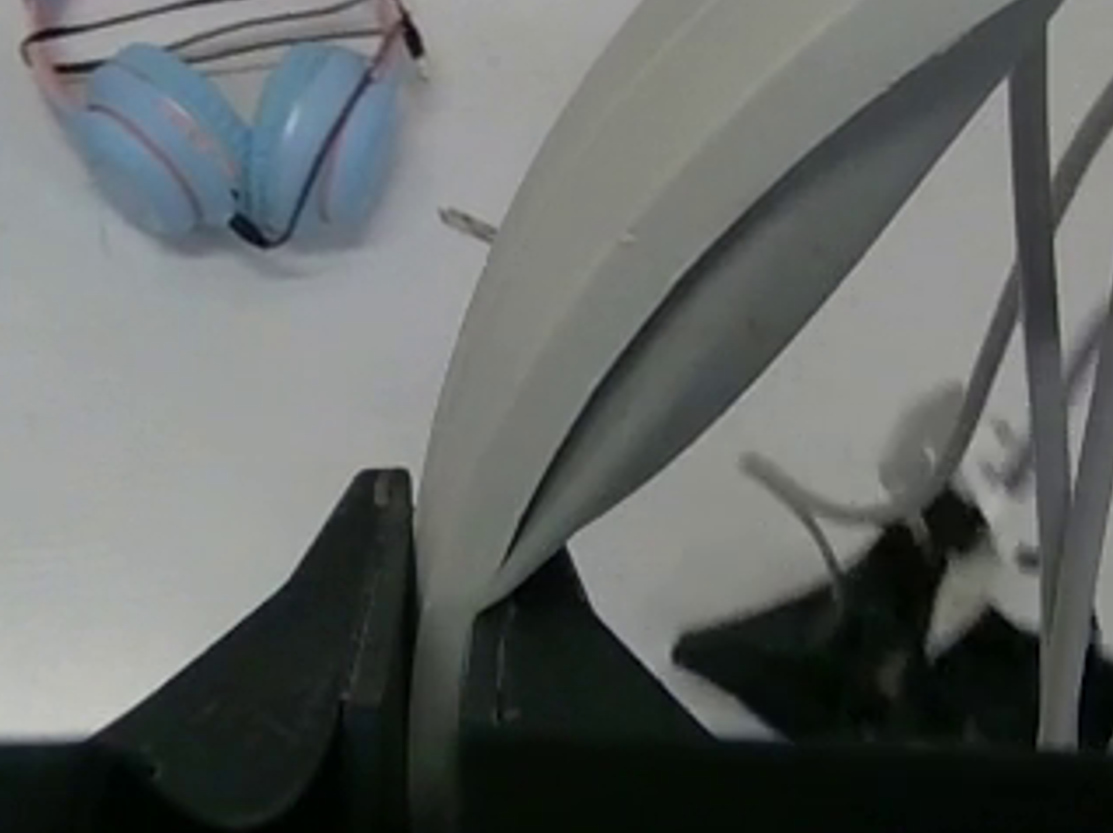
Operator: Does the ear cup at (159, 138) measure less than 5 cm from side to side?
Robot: No
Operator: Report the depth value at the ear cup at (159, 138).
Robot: Around 59 cm
